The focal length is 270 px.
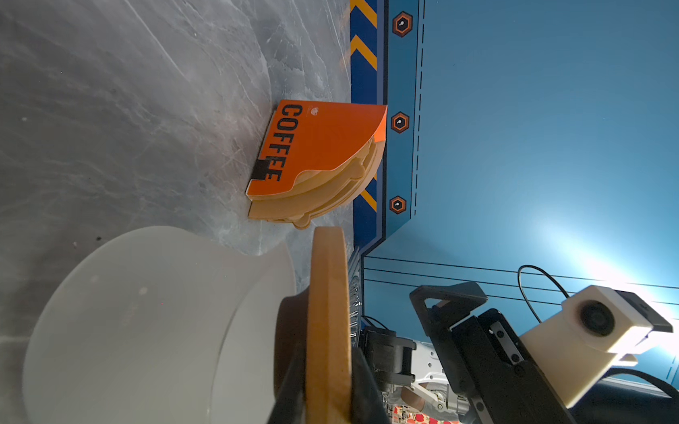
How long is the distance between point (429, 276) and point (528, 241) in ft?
0.817

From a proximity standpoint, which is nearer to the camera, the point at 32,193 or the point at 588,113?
the point at 32,193

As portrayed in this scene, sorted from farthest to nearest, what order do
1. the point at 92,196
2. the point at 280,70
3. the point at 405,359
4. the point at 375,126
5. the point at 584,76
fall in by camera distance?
1. the point at 584,76
2. the point at 405,359
3. the point at 280,70
4. the point at 375,126
5. the point at 92,196

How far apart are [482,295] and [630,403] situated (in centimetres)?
12.6

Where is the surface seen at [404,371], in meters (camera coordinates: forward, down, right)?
(0.451, 0.244, 0.105)

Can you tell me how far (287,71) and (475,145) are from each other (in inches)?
19.81

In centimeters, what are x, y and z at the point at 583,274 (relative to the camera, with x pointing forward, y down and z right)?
(67.4, 14.0, 58.0)

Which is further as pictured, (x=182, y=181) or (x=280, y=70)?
(x=280, y=70)

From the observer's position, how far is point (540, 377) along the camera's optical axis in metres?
0.212

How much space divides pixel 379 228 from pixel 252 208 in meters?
0.540

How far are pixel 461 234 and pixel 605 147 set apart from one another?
328 mm

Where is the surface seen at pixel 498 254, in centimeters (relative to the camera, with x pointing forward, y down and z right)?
(70.5, 10.0, 40.0)

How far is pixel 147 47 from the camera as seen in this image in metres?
0.149

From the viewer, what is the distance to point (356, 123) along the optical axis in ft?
0.850

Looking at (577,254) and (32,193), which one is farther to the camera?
(577,254)

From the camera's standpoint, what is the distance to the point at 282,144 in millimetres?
262

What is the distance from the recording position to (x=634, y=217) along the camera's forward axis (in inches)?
24.41

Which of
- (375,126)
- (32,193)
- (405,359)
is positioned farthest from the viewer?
(405,359)

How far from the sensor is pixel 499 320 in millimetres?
257

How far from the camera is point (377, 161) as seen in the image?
0.313 metres

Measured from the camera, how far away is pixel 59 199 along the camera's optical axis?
11.4cm

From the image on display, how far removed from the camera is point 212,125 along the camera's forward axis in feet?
0.663

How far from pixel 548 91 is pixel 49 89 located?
0.760 meters
